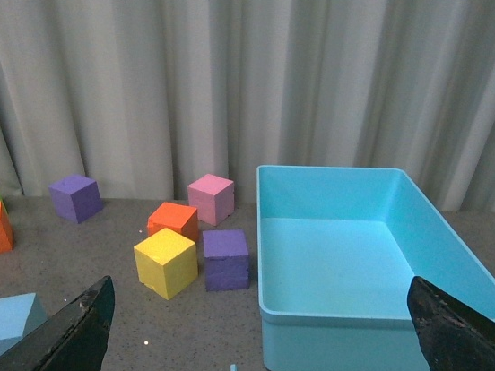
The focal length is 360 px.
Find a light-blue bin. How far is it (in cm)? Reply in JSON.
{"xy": [348, 233], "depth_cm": 60.7}
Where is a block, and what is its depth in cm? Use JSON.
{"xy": [167, 262], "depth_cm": 44.7}
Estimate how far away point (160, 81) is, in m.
0.620
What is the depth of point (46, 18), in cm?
56.5
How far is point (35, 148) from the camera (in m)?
0.659
